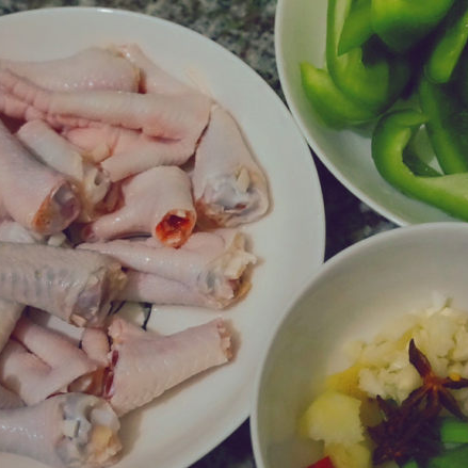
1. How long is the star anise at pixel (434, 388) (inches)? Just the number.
1.1
